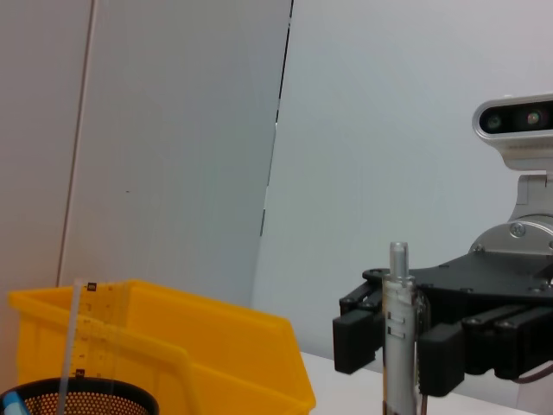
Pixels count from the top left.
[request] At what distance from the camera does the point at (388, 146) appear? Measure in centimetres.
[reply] 78.1 cm
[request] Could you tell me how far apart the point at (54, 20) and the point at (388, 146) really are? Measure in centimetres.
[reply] 49.1 cm
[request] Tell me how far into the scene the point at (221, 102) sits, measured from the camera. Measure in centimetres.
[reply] 69.9 cm
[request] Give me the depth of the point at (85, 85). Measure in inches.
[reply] 19.4 in
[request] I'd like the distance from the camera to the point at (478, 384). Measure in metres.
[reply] 0.721 m
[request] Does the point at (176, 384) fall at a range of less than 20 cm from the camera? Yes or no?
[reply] no
